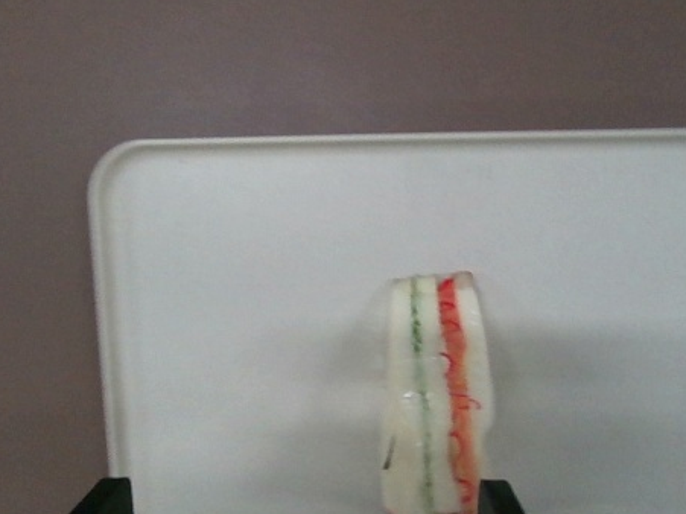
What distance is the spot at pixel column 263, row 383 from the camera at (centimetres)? 35.6
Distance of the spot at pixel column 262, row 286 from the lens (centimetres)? 35.2
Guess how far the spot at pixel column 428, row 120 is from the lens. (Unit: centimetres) 34.2
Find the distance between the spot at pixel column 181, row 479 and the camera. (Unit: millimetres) 363
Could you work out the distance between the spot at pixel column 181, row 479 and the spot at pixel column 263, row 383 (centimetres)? 8.3
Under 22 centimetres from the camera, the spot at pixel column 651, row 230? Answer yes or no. no
